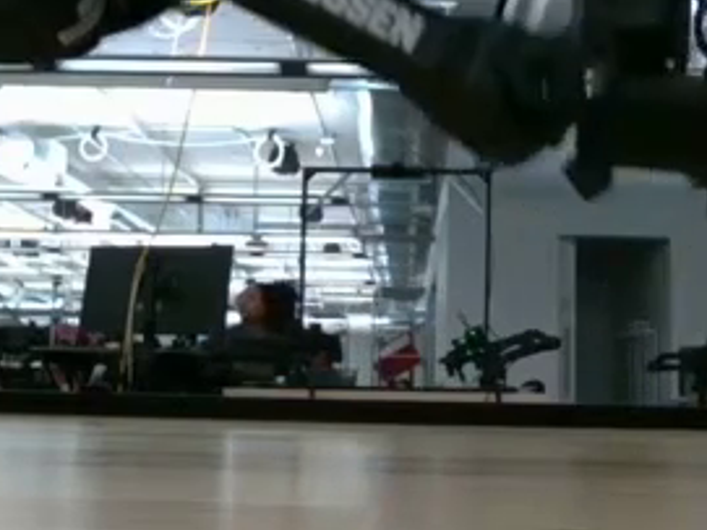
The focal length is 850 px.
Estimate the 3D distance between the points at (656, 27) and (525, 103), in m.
0.094
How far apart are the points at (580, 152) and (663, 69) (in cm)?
6.4
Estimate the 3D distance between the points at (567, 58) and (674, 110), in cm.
6.6
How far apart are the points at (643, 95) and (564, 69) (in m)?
0.048
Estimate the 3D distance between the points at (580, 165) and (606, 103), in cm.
3.5
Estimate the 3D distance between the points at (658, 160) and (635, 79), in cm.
4.6
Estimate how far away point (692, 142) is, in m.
0.453
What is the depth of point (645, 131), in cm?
44.9
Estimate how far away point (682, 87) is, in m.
0.450
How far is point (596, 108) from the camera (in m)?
0.456
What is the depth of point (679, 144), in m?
0.453
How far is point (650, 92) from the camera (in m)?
0.447
